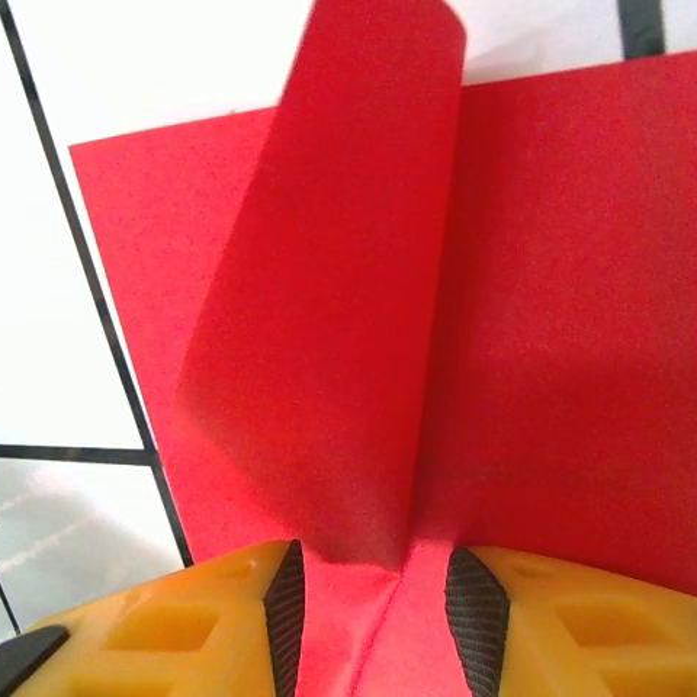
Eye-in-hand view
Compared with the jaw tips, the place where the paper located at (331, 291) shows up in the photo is higher.
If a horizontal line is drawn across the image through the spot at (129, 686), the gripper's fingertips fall above it.
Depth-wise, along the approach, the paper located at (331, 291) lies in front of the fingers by 0.8 cm.
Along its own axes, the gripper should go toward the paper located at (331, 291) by 0.8 cm left and 4.4 cm up.
